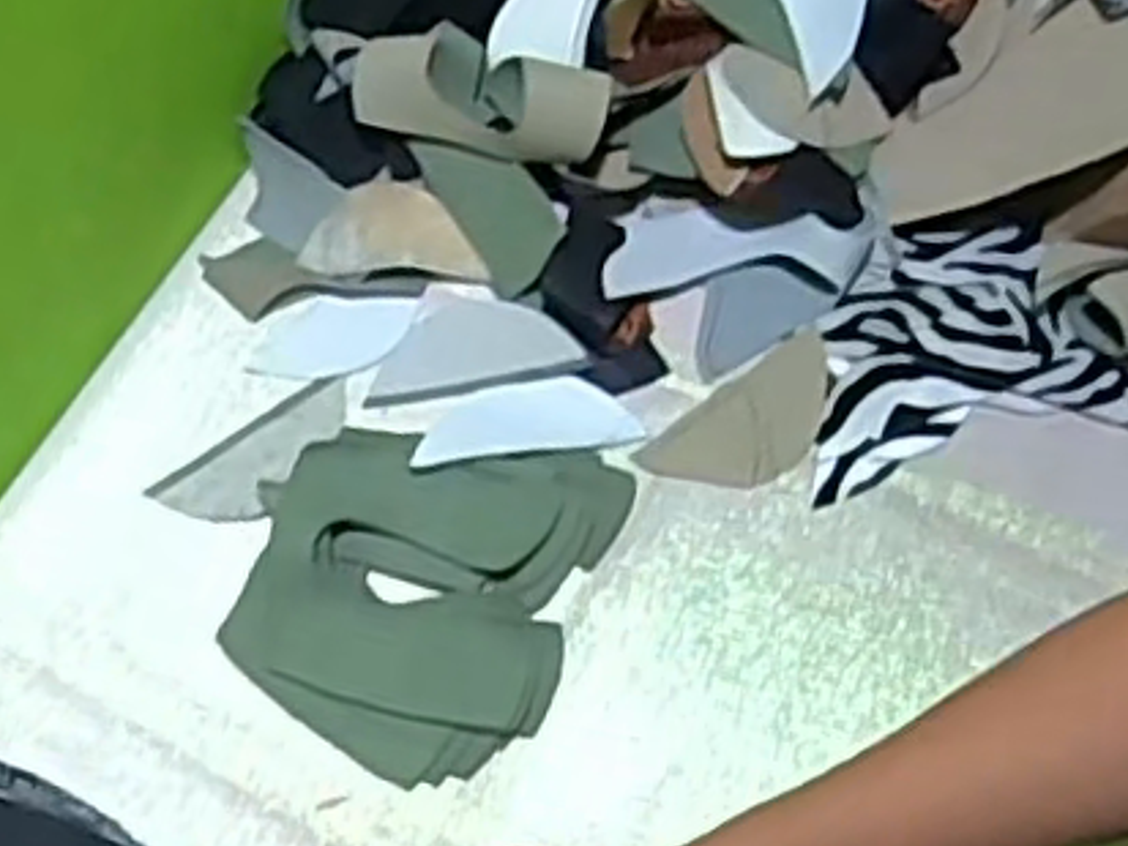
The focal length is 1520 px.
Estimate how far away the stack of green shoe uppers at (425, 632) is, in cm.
69.8
